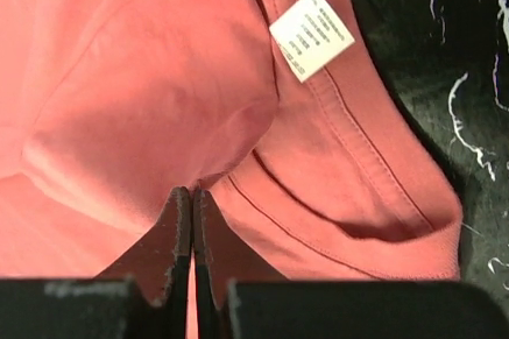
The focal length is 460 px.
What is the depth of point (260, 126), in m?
0.206
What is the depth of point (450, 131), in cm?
16.8
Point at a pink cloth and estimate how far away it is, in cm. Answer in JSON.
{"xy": [119, 75], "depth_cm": 21.6}
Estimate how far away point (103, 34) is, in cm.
22.4
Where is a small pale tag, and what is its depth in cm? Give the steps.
Location: (311, 35)
Endpoints: (288, 9), (328, 61)
Apparent span = sqrt((328 - 288)^2 + (61 - 9)^2) = 66 px
Actual span: about 2.6 cm
Distance from the camera = focal length * actual span / apparent span = 460 * 2.6 / 66 = 18.1 cm
